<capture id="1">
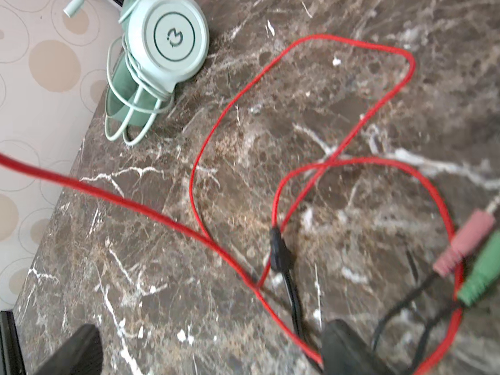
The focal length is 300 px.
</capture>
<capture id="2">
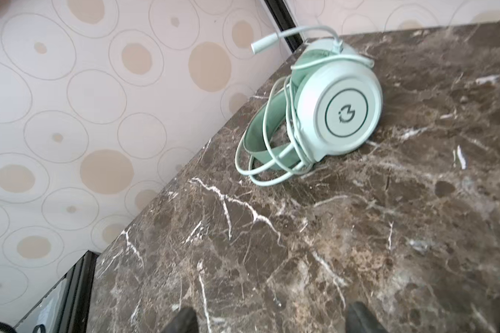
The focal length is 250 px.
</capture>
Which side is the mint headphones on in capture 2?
Right

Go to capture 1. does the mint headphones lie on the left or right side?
Left

